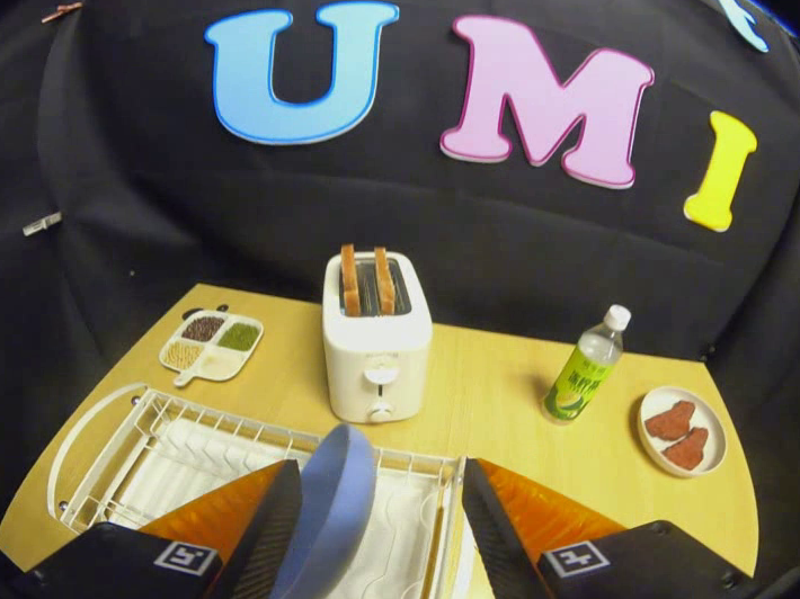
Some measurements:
Q: Any idea how wide the white two-slot toaster is?
A: For the white two-slot toaster, the width is 11.9 cm.
Q: distance from the small white round plate at column 682, row 431 to the white two-slot toaster at column 376, row 350?
A: The Euclidean distance from the small white round plate to the white two-slot toaster measures 51.8 cm.
Q: If you measured straight from the white four-compartment dish at column 210, row 346 to the green label at column 583, row 370 with a ruler, what would you get?
A: distance from the white four-compartment dish to the green label is roughly 56.1 cm
